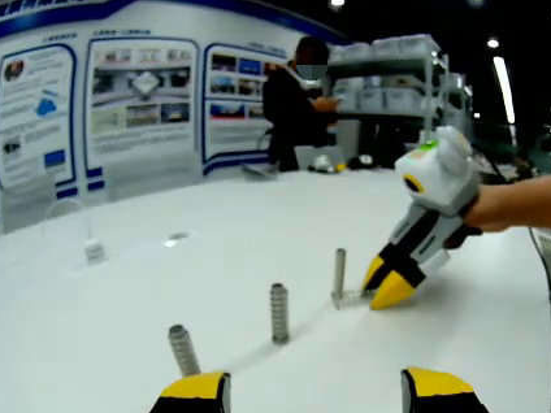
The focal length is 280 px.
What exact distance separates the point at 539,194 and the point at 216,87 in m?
2.442

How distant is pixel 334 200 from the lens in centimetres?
78.4

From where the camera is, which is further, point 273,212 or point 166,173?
point 166,173

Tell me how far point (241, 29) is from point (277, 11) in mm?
572

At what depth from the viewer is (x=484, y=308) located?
0.783 feet

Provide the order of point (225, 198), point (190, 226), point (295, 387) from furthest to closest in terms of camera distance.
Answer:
point (225, 198), point (190, 226), point (295, 387)

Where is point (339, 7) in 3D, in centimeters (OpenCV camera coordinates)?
(74.3, -275.1, 296.2)

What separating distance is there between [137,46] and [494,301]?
2448mm

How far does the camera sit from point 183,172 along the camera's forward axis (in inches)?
44.89

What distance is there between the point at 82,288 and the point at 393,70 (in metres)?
3.063

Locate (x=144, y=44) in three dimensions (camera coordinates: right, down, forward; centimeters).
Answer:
(-106.4, -130.7, 174.6)

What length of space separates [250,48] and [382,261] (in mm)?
2660

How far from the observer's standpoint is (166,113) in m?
2.023

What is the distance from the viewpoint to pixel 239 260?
40.1 cm

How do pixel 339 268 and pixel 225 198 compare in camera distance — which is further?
pixel 225 198

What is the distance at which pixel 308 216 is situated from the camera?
0.622 metres

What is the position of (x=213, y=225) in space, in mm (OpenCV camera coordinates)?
(-131, 37, 573)

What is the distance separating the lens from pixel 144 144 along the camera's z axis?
1.963 meters

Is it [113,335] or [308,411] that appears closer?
[308,411]

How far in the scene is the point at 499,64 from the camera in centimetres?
301.0

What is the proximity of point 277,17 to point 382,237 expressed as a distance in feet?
9.558

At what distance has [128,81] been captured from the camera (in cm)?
174.3

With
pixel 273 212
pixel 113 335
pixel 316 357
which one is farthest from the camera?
pixel 273 212
